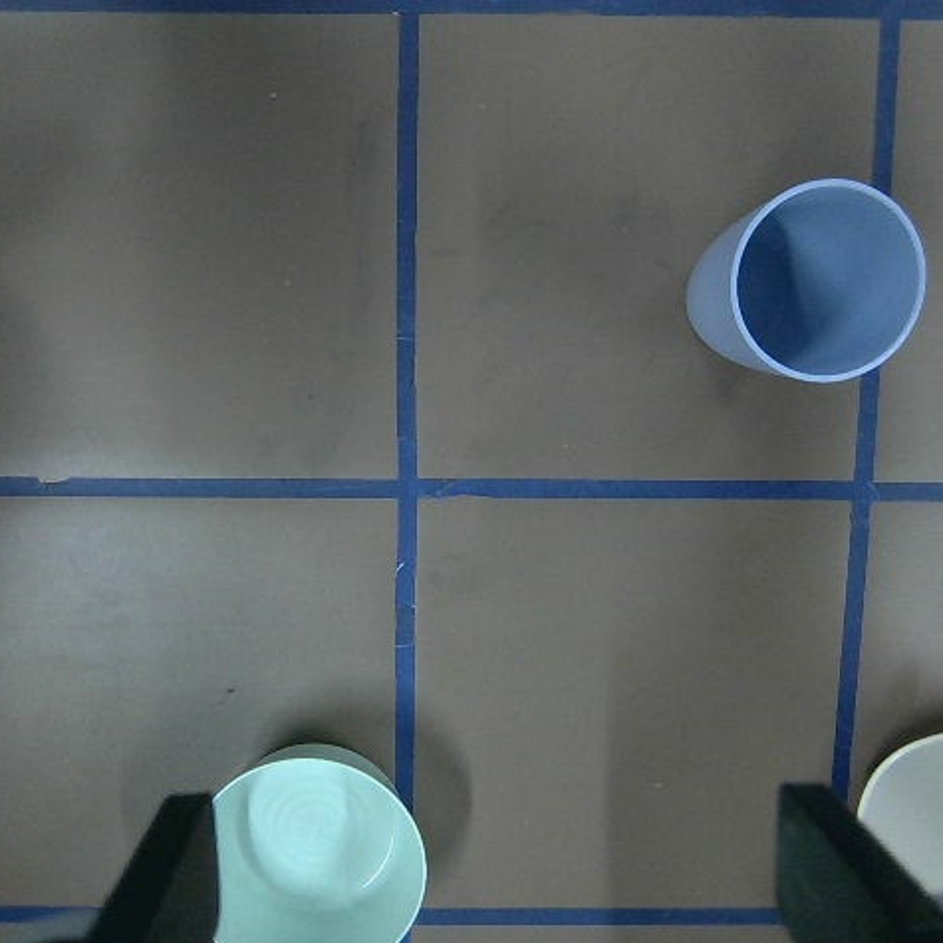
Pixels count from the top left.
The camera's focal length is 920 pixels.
wrist image vertical delta from the tool axis to the mint green bowl at pixel 320,844: 17.9 cm down
fingers to the mint green bowl at pixel 320,844 forward along the approach axis: 32.3 cm
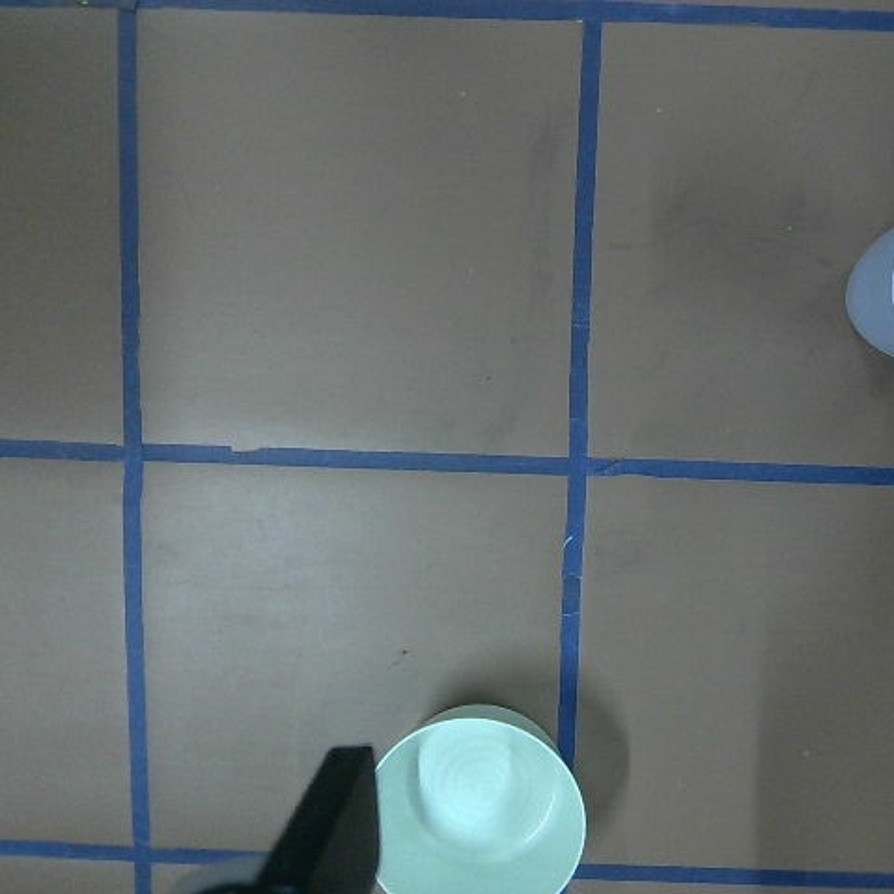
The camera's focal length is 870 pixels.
wrist image vertical delta from the tool axis to the mint green bowl at pixel 482,807: 18.5 cm down
fingers to the mint green bowl at pixel 482,807 forward along the approach axis: 32.0 cm
